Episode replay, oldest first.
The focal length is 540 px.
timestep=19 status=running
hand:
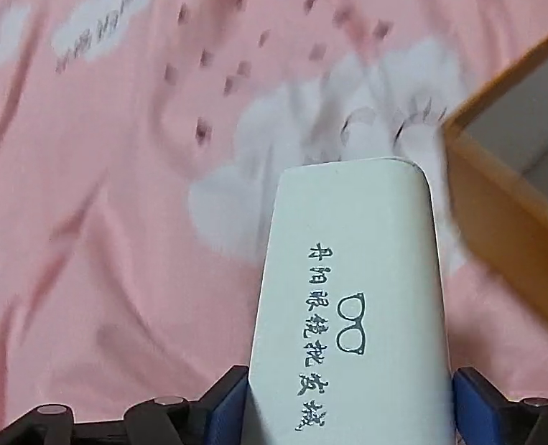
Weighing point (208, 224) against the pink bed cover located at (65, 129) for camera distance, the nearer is point (208, 224).
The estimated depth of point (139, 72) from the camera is 41.9 cm.
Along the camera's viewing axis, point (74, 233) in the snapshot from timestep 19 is 35.0 cm out.
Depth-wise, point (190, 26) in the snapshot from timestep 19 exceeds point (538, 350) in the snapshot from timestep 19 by 17.8 cm.
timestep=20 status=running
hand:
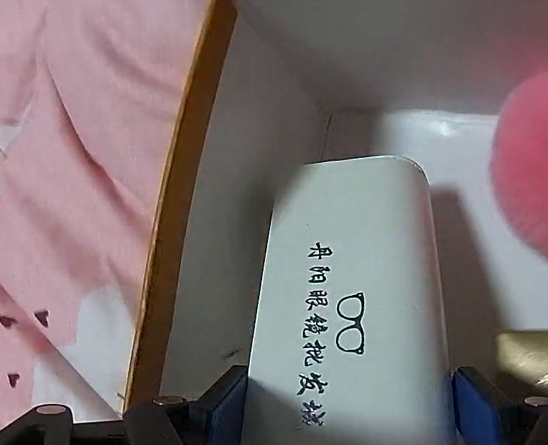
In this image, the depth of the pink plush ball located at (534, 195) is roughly 15.8 cm.
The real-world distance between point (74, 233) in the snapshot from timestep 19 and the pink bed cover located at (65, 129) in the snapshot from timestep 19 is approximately 15.7 cm.
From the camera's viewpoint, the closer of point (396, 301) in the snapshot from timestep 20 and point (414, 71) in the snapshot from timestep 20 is point (396, 301) in the snapshot from timestep 20.
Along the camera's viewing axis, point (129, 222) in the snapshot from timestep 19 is 33.4 cm out.
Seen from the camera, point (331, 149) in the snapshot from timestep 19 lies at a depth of 34.9 cm.
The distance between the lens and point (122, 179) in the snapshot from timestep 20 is 28.2 cm.
